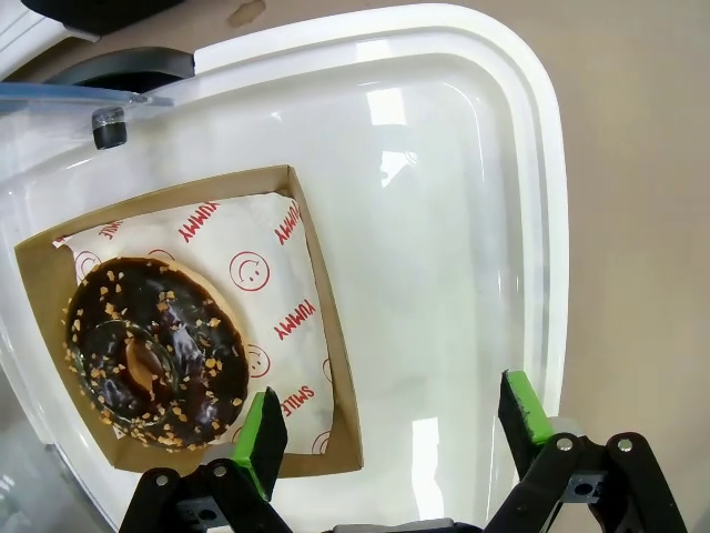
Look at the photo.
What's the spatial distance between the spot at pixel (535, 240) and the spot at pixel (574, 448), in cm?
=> Looks like 8.0 cm.
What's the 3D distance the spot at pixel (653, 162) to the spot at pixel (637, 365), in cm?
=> I get 11.1 cm.
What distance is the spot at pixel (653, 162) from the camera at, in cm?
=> About 15.0 cm from the camera.
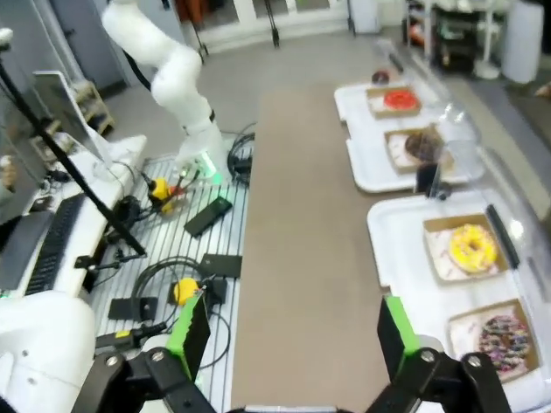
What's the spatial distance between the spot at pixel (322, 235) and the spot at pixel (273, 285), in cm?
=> Looks like 14.0 cm.
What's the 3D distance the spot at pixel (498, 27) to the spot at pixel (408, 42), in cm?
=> I get 109.6 cm.
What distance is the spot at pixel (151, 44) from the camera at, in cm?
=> About 71.2 cm from the camera.
